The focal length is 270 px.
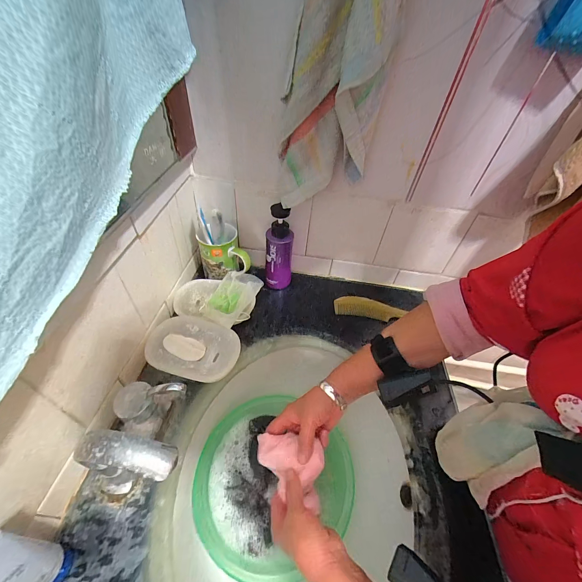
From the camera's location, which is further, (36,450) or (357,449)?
(357,449)

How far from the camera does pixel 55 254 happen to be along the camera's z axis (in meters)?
0.214

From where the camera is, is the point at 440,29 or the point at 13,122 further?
the point at 440,29

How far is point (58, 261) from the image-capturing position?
0.724 feet

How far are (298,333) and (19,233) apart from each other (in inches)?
16.66

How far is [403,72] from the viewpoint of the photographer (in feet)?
1.192

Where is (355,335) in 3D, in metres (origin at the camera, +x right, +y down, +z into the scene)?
(0.129, 0.088, 0.545)

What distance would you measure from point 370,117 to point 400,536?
23.17 inches

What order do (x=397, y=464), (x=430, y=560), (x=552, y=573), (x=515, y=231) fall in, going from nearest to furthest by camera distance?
(x=552, y=573), (x=430, y=560), (x=397, y=464), (x=515, y=231)

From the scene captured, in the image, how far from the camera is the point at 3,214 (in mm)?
175

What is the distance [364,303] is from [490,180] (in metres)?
0.301

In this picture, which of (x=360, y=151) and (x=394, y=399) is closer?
(x=394, y=399)

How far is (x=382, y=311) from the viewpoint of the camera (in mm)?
575

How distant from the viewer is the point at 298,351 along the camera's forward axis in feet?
1.838

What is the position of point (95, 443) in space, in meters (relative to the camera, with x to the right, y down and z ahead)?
(-0.177, 0.138, 0.248)

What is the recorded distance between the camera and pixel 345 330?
551 mm

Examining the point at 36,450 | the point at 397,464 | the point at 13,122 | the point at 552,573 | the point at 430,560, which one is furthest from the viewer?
the point at 397,464

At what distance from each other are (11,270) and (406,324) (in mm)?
408

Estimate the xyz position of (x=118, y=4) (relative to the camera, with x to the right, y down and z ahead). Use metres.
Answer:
(-0.162, -0.268, 0.257)

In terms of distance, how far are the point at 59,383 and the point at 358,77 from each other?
1.543 ft

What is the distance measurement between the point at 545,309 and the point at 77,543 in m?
0.548

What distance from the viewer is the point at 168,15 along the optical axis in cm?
25.8

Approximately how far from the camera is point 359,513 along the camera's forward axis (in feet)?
1.360
